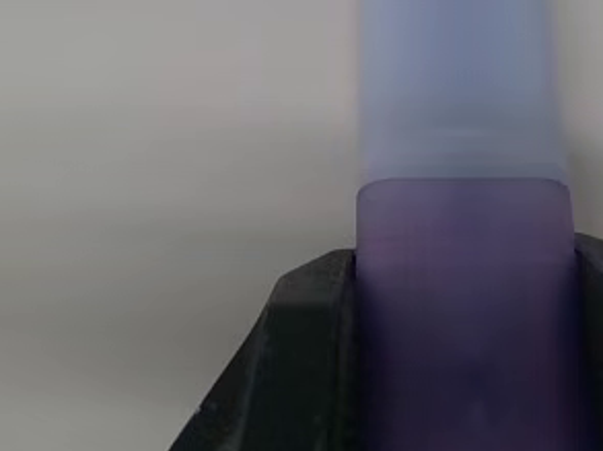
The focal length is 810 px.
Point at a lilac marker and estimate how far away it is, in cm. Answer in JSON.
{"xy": [472, 402], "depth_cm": 8.3}
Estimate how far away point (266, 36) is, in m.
0.121
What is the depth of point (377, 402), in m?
0.084
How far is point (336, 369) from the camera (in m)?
0.070
